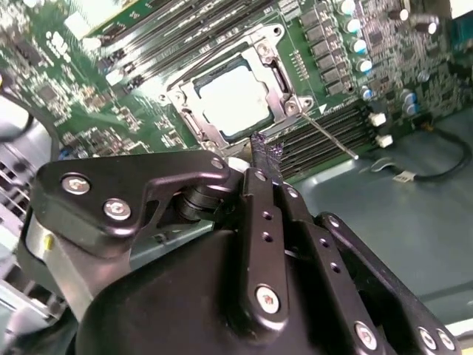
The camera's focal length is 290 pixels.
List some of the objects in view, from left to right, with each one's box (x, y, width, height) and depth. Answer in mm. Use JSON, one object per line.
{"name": "green motherboard", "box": [0, 0, 473, 178], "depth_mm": 194}
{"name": "black cable", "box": [0, 89, 60, 71], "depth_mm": 218}
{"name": "black cable", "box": [0, 114, 34, 30], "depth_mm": 240}
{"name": "black memory slot", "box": [101, 0, 113, 70], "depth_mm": 187}
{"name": "black memory slot", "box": [123, 0, 122, 74], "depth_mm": 194}
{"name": "cylindrical capacitor", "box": [344, 18, 17, 15], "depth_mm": 186}
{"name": "cylindrical capacitor", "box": [350, 38, 17, 16], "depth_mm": 192}
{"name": "cylindrical capacitor", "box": [356, 59, 16, 13], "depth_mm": 199}
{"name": "cylindrical capacitor", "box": [361, 86, 12, 15], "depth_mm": 209}
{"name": "black cable", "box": [384, 124, 89, 58], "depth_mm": 186}
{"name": "cylindrical capacitor", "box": [388, 9, 21, 12], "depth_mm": 180}
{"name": "cylindrical capacitor", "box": [400, 89, 17, 16], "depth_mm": 210}
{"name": "cylindrical capacitor", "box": [403, 104, 17, 12], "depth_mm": 215}
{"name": "cylindrical capacitor", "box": [415, 21, 23, 14], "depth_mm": 184}

